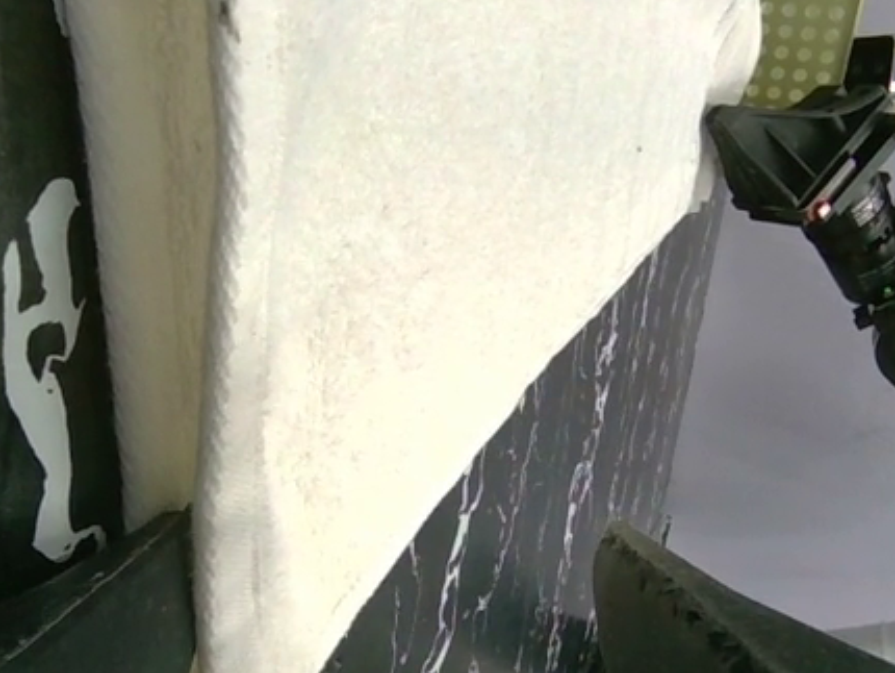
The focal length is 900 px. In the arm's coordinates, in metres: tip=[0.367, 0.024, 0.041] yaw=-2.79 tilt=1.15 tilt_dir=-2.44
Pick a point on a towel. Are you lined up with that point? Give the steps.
Towel: at (392, 96)
Going straight down, the gripper lands at: (278, 503)
Gap right in the image: about 0.056 m
Gap up in the image: about 0.057 m
Image right, in the arm's axes = (cos(yaw), sin(yaw)) = (cos(-2.79), sin(-2.79)) = (-0.939, -0.344)
Image up, in the arm's axes = (-sin(yaw), cos(yaw)) = (0.344, -0.939)
Move = gap right * image right + gap up * image up = 0.056 * (-0.939, -0.344) + 0.057 * (0.344, -0.939) = (-0.033, -0.073) m
Target = tip + move = (0.367, 0.024) + (-0.033, -0.073) = (0.334, -0.049) m
Distance to move = sqrt((-0.033)^2 + (-0.073)^2) = 0.080 m
Lined up (within 0.02 m)? 0.080 >= 0.02, so no
